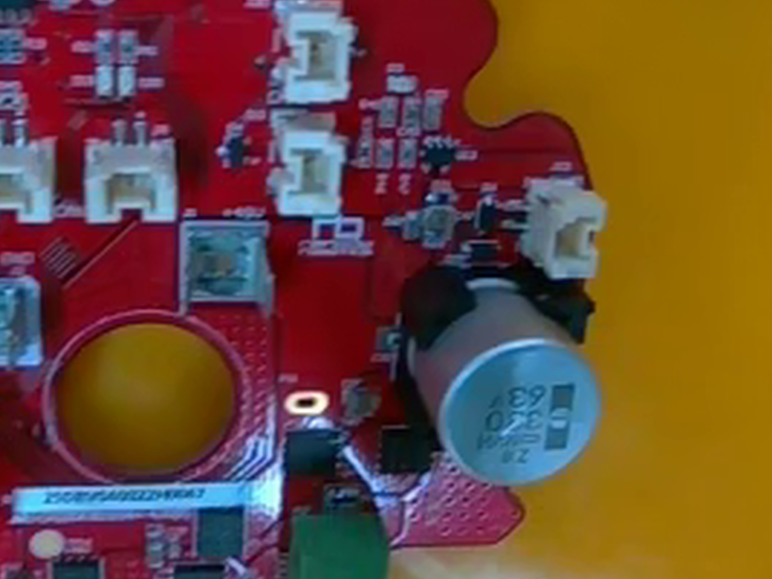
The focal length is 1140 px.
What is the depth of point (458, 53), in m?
0.109
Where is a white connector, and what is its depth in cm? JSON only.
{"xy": [559, 230], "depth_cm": 11.0}
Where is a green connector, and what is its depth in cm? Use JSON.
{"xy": [333, 577], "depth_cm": 11.7}
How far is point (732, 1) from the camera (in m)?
0.126
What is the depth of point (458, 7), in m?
0.107
